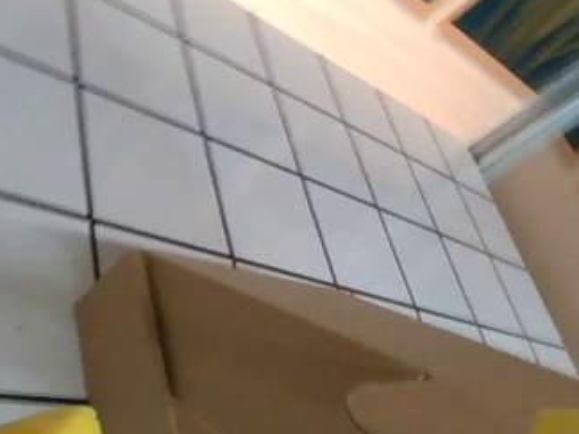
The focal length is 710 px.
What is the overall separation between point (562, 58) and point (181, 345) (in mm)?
709

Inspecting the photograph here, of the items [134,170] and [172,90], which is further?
[172,90]

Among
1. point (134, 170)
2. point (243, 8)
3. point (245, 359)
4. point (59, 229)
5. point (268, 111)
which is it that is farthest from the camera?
point (243, 8)

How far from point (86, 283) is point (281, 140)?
0.259 meters

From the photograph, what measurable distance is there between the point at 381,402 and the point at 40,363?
17.8cm

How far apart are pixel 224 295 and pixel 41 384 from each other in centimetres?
9.6

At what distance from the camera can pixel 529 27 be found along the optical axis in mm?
777

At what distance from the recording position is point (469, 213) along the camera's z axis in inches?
31.30

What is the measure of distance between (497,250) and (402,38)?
0.259 meters

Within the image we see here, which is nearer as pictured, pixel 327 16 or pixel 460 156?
pixel 327 16

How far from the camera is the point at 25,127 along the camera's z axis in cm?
37.3

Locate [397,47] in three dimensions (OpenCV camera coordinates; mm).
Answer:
(116, -183, 751)

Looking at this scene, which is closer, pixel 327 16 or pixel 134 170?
pixel 134 170

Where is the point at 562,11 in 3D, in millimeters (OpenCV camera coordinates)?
(303, -228, 767)

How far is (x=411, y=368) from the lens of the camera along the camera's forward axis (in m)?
0.206

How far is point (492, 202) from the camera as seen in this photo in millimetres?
877

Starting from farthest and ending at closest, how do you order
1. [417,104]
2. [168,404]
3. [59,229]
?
[417,104]
[59,229]
[168,404]

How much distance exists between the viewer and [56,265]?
1.112 ft

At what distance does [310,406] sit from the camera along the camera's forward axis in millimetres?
223

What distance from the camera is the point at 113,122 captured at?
0.428m

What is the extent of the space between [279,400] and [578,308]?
2.228 ft

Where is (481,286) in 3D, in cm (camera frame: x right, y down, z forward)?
(19.0, 6.9, 70.0)

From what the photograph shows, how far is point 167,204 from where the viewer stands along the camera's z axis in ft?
1.389
